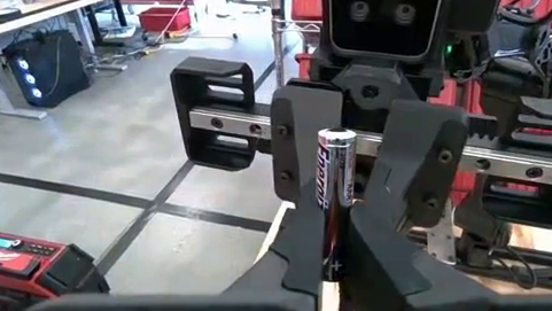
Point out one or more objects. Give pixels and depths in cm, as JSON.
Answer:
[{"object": "battery", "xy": [333, 183], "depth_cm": 10.4}]

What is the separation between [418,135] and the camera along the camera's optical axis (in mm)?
155

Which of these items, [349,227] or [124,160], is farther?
[124,160]

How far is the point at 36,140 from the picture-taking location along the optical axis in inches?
98.05

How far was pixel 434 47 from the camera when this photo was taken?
168 mm

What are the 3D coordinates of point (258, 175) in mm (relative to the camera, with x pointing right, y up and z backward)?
(-92, -110, -2096)

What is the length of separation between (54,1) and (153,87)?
949 mm

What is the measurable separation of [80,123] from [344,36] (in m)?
2.857

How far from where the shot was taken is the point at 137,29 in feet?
11.728

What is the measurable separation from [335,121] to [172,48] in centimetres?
407.1

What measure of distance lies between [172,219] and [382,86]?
69.27 inches

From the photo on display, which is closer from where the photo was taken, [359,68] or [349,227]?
[349,227]

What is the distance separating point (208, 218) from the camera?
70.98 inches

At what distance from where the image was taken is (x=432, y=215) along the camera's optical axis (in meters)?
0.165

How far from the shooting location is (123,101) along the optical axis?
2.965 m

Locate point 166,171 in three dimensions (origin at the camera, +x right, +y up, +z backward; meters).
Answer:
(-0.602, -0.090, -2.114)

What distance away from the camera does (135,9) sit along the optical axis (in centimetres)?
364.9

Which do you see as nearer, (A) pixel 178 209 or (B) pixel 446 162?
(B) pixel 446 162
